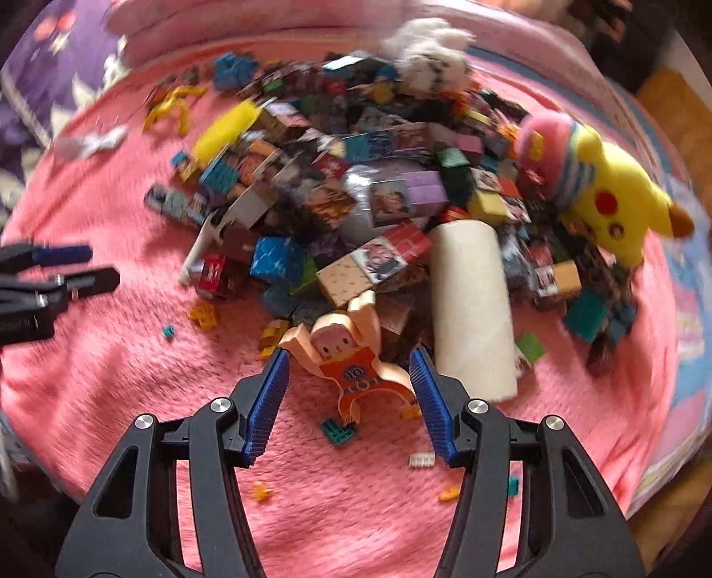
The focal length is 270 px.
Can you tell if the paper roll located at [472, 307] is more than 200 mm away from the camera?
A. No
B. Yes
A. No
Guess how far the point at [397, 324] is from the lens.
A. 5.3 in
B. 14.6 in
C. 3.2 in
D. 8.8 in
A. 5.3 in
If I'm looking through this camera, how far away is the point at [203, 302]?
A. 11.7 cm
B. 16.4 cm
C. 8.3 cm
B. 16.4 cm
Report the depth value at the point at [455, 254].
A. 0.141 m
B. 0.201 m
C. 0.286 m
A. 0.141 m
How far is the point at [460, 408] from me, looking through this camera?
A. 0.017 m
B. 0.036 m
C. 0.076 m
C. 0.076 m
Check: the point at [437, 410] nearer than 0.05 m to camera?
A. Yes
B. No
B. No
